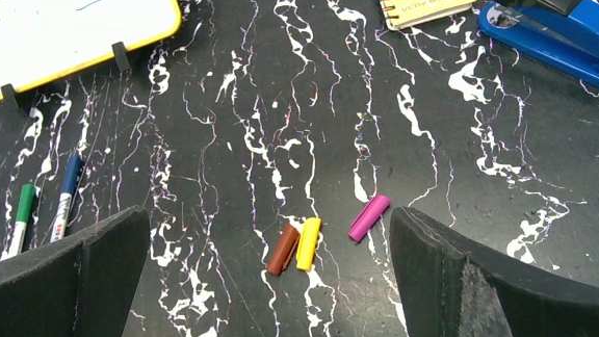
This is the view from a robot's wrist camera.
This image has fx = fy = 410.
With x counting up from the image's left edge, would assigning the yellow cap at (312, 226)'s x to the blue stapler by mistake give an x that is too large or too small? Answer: Too small
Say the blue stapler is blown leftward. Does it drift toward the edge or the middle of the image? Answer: The middle
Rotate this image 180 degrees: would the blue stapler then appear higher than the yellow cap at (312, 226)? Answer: No
